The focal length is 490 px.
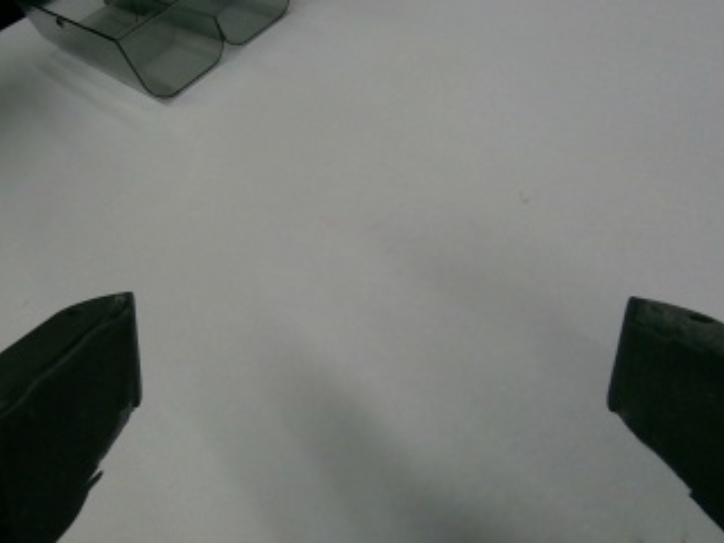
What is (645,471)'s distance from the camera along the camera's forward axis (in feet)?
0.426

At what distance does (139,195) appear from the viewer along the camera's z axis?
0.243 metres

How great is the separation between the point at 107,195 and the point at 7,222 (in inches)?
2.59

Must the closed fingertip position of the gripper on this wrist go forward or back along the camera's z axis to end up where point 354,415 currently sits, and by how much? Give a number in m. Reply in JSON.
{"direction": "forward", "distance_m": 0.042}

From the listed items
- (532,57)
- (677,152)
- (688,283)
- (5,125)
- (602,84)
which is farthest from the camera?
(5,125)

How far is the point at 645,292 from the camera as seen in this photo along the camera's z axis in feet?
0.512

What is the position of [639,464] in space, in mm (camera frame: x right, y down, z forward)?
(70, 49, 131)

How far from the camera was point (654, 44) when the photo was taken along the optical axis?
0.216 m

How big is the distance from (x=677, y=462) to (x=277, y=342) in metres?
0.125

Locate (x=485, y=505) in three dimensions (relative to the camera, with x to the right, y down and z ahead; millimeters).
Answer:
(32, 62, 133)

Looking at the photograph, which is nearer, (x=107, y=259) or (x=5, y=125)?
(x=107, y=259)

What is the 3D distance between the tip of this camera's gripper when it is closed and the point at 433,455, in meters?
0.059

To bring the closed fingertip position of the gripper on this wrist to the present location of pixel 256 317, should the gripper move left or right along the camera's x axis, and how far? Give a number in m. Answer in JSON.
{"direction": "left", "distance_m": 0.040}

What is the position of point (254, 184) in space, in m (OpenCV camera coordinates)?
(-0.051, -0.041, 0.227)

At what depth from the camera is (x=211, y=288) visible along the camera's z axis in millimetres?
197

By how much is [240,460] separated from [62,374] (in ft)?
0.326

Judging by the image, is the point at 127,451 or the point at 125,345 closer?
the point at 125,345

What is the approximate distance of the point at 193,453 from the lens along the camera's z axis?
15.9 centimetres

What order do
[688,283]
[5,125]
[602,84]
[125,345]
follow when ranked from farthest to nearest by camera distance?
[5,125] → [602,84] → [688,283] → [125,345]

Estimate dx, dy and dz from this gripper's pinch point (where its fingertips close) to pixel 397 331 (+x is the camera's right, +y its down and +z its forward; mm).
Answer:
(12, 14, 55)

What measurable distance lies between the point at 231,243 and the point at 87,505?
0.111 metres

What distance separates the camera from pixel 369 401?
0.512 ft

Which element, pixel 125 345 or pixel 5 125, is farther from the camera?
pixel 5 125

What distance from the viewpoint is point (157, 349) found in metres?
0.186

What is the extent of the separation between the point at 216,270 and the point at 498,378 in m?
0.119

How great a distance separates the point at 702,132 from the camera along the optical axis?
0.185 metres

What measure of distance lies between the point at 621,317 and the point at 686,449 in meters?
0.082
